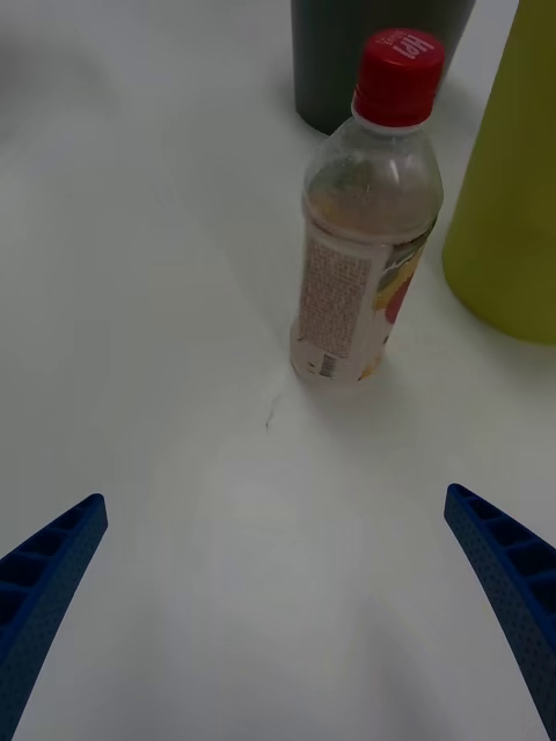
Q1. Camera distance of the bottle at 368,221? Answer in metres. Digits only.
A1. 0.199

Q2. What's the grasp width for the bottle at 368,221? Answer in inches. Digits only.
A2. 2.5

